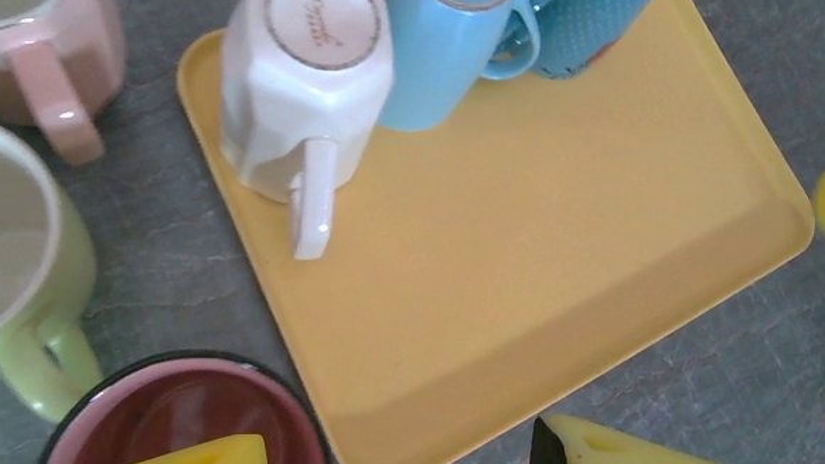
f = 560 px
For an arm entering from the left edge of the camera's view, which of the white mug at (307, 72) or the maroon mug at (169, 402) is first in line?
1: the white mug 2: the maroon mug
Answer:
2
If objects are stored in an array ordered by image column, with index 0 at the left, which gets index 0: the maroon mug at (169, 402) or the pink mug at (34, 40)?
1: the maroon mug 2: the pink mug
Answer:
2
To move the view from the white mug at (307, 72) over to the pink mug at (34, 40), should the camera pan left or right?
1: right 2: left
Answer:
2
